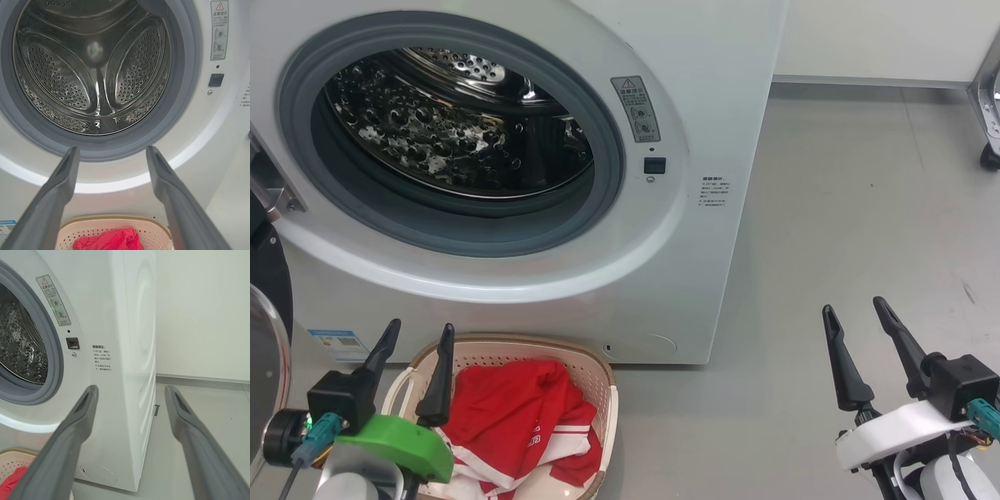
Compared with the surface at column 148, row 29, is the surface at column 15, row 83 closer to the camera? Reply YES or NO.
YES

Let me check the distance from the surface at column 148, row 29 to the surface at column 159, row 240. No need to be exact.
59 centimetres

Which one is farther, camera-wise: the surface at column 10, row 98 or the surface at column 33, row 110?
the surface at column 33, row 110

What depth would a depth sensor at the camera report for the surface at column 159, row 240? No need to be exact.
42 centimetres

